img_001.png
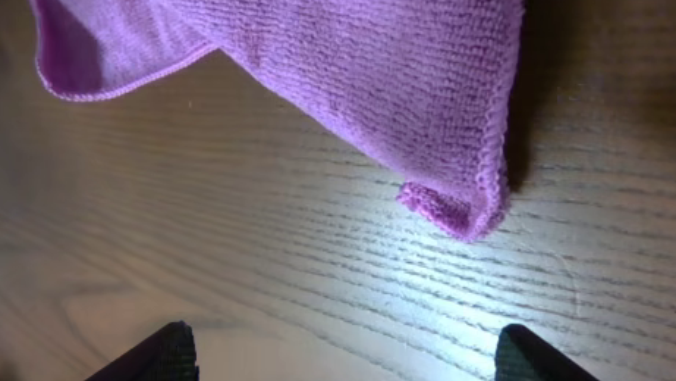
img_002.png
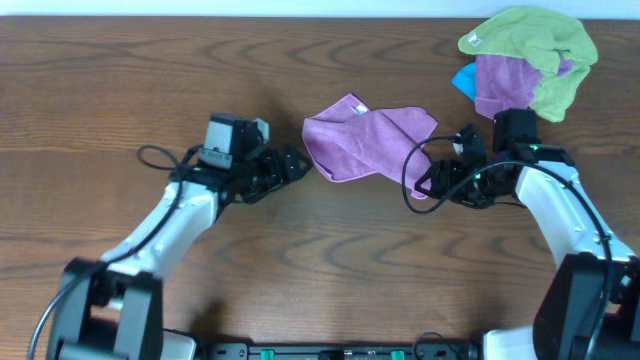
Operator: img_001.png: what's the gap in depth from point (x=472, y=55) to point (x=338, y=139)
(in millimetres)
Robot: 64 millimetres
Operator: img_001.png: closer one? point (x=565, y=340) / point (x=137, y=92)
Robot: point (x=565, y=340)
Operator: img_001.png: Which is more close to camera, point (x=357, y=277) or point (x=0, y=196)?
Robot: point (x=357, y=277)
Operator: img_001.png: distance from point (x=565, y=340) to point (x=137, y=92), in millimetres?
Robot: 205 millimetres
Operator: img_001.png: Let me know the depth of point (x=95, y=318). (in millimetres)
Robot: 306 millimetres
